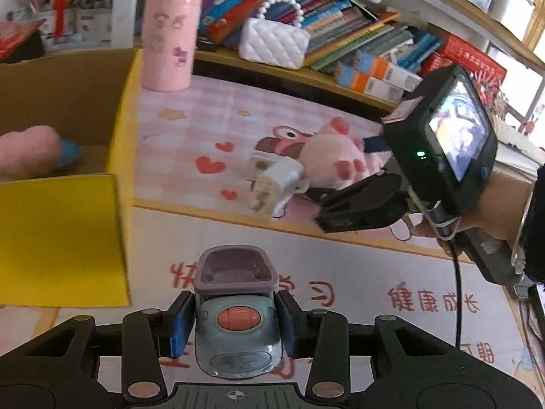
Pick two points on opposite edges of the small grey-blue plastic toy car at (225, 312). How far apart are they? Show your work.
Actual span ≈ 3.2 cm
Endpoints: (195, 313), (275, 311)
Span in the image = √((275 − 195)² + (313 − 311)²) = 80 px
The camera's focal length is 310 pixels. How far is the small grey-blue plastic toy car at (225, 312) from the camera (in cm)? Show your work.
Distance from the camera = focal length × actual span / span in the image = 310 × 3.2 / 80 = 12.4 cm
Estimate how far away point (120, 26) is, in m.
0.493
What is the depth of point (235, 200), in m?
0.319
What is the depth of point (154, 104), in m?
0.436
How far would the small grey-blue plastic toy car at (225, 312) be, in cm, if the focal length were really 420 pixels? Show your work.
Distance from the camera = focal length × actual span / span in the image = 420 × 3.2 / 80 = 16.8 cm
